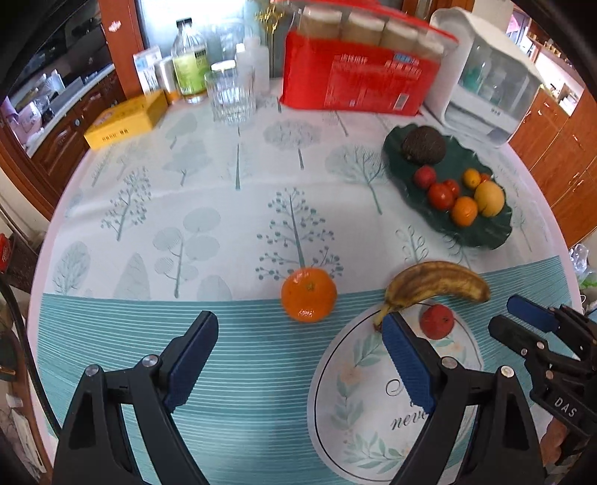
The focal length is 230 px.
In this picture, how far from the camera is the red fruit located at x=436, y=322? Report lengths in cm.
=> Roughly 17.6 centimetres
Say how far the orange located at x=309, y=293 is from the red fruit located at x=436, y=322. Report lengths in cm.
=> Roughly 12.2 centimetres
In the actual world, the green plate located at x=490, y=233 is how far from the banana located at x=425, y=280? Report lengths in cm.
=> Roughly 17.3 centimetres
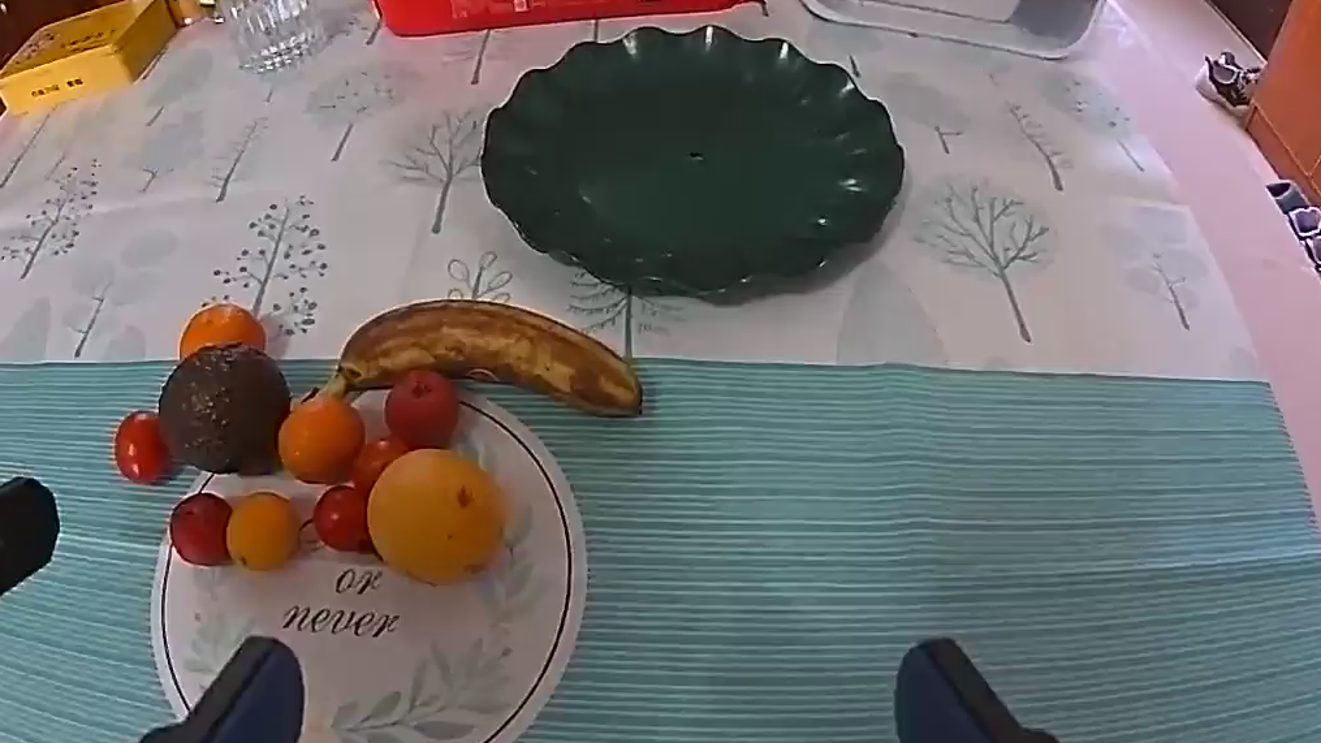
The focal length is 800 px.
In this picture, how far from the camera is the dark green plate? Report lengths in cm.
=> Roughly 44.5 centimetres
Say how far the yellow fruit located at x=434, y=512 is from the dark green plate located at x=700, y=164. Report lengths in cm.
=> Roughly 26.7 centimetres
